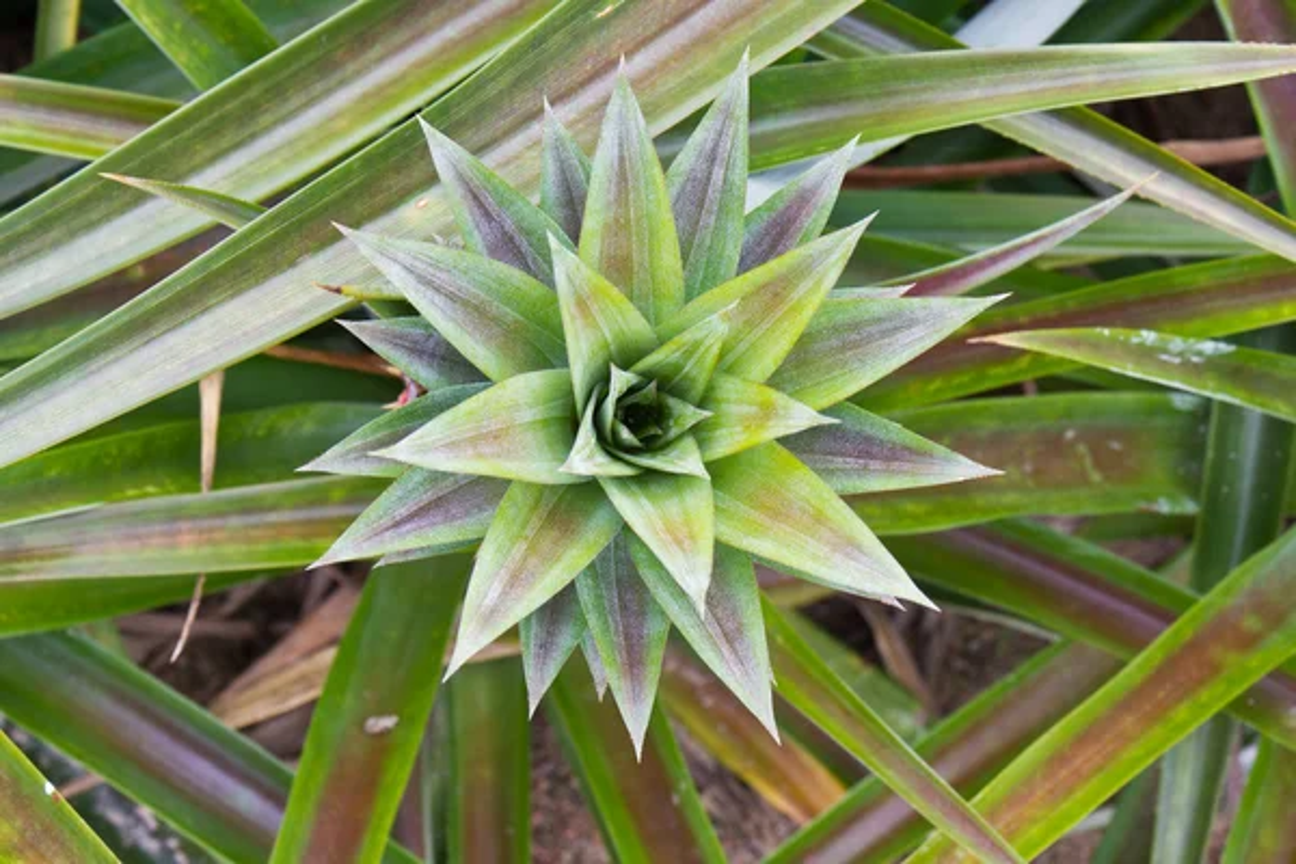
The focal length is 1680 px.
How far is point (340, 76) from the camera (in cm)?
60.4
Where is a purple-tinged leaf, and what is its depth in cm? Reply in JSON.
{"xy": [631, 212], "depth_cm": 48.9}
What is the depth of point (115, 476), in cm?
65.1
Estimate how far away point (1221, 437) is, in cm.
72.2
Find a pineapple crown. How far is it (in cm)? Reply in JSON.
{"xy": [638, 402], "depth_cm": 49.7}
